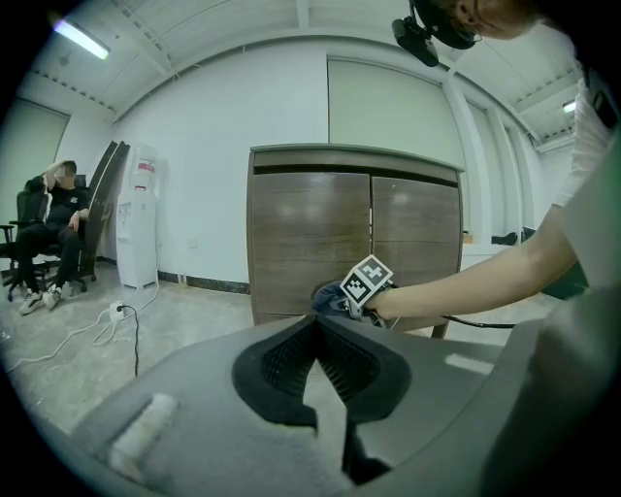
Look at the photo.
Which has the larger depth value, the locker near (354, 238) or point (370, 303)? The locker near (354, 238).
What distance is point (308, 192) from the camera at (cm)? 41.1 cm.
quick check: point (285, 145) or point (286, 129) closer to cam? Point (285, 145).
how far away is point (445, 257) from the camera in this shot
[cm] 40.2 cm.
